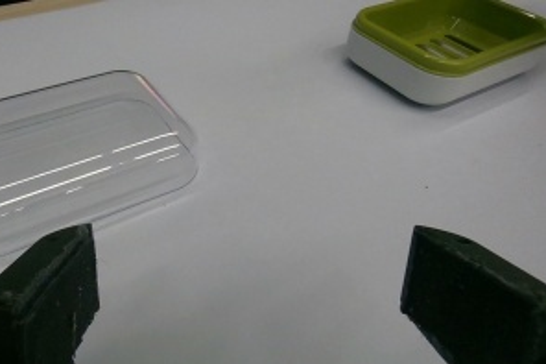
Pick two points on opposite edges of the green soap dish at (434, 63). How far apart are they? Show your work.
Actual size ≈ 13.3 cm
Opposite edges: (349, 52), (541, 52)
Size in the image = 541 - 349 = 192 px
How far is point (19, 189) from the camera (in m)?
0.209
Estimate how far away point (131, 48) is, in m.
0.318
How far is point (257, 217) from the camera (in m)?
0.208
